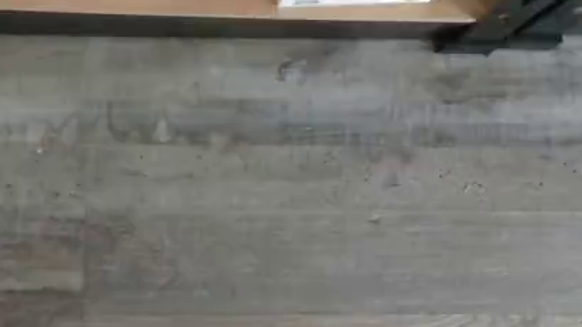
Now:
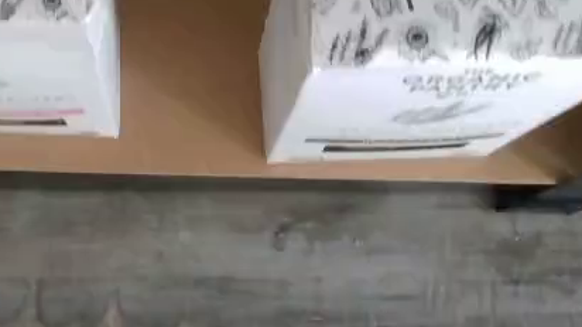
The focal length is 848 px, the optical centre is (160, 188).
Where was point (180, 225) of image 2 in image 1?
[210, 63]
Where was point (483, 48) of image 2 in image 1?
out of view
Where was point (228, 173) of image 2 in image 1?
[250, 15]
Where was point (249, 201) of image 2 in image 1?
[260, 46]
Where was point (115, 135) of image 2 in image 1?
out of view
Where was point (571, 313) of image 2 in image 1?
[486, 123]
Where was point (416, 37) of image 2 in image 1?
out of view
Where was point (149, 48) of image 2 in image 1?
out of view
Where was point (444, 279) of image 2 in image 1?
[398, 100]
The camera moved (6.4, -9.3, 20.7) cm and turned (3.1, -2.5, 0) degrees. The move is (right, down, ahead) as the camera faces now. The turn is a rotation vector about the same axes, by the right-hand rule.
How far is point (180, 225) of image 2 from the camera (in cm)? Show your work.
Same point in image 1: (210, 63)
Lens distortion: small
With the camera's turn undone = (210, 63) rotated by (-3.1, 2.5, 0) degrees = (247, 109)
Disparity in y = 109 − 225 = -116 px
Pixels from centre = 109 − 188 = -79 px
Depth = (focal length × move down − pixels from centre × move ahead) ÷ disparity = (848 × (-9.3) − (-79) × 20.7) ÷ (-116) = (-7886.4 − (-1635.3)) ÷ (-116) = -6251.1 ÷ (-116) = 53.9 cm
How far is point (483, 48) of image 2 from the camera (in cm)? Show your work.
Same point in image 1: out of view, so can't triangulate
Estimated depth ≈ 29.0 cm
